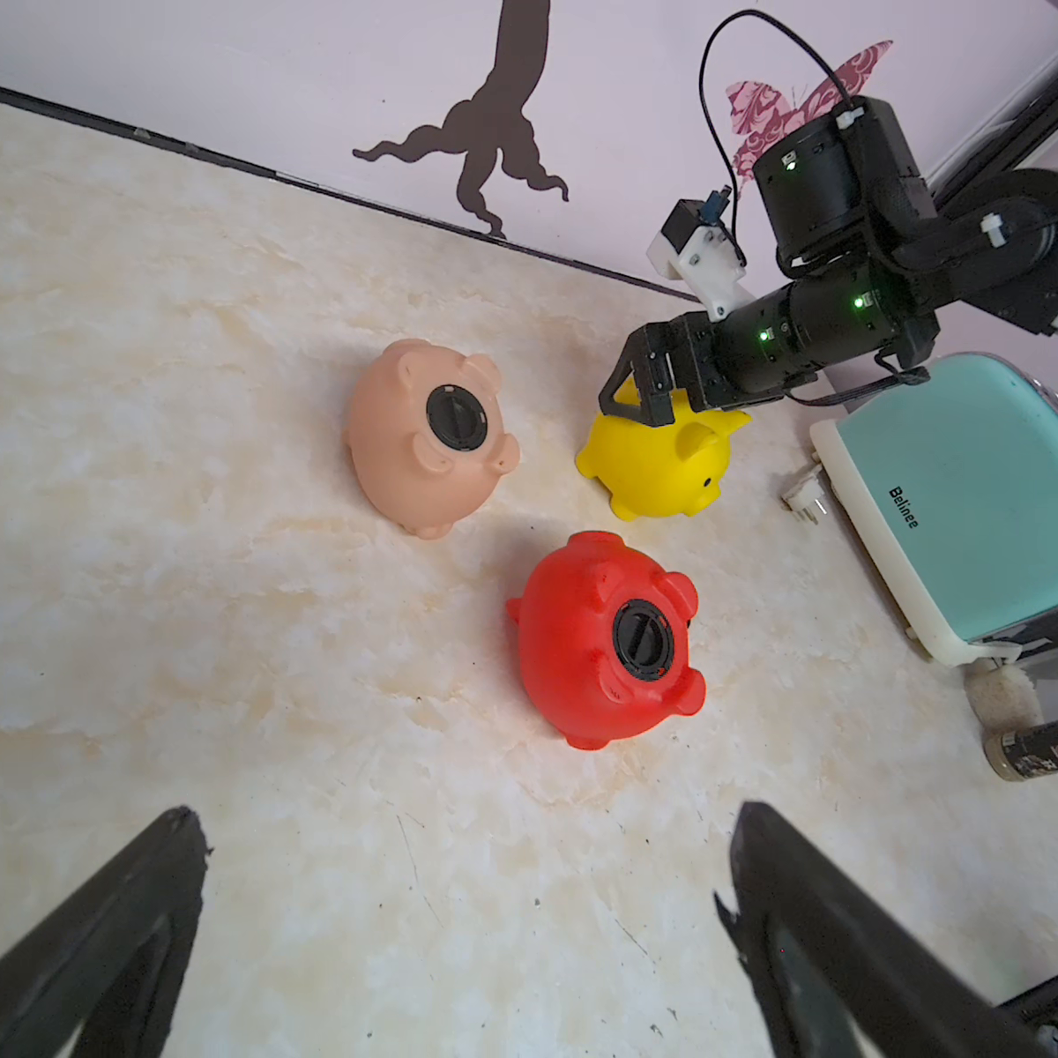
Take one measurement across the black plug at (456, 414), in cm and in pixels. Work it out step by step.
Real size: about 4.1 cm
Edges: (456, 385), (456, 450)
Size in the image = 450 - 385 = 65 px
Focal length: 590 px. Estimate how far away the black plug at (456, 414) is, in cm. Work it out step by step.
Distance from the camera = focal length * real size / size in the image = 590 * 4.1 / 65 = 37.2 cm
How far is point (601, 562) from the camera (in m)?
0.347
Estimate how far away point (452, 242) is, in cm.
63.0
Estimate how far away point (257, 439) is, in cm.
41.7
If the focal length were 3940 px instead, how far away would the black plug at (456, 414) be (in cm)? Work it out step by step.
Distance from the camera = focal length * real size / size in the image = 3940 * 4.1 / 65 = 248.5 cm
